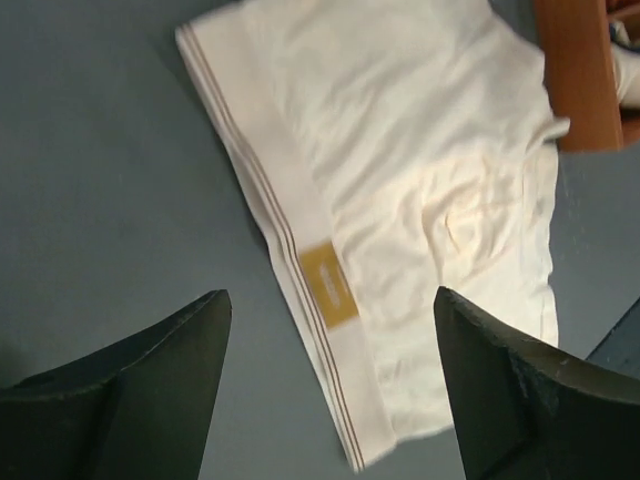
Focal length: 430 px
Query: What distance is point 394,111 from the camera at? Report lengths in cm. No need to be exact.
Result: 28 cm.
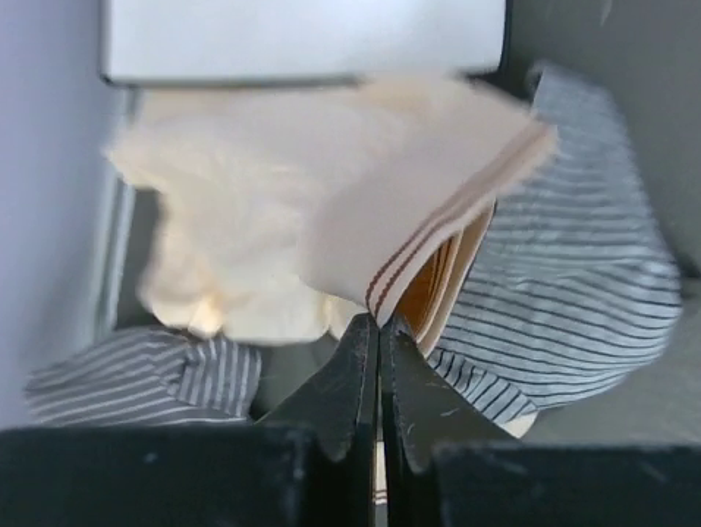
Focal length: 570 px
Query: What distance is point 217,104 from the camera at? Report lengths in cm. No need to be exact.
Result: 30 cm.
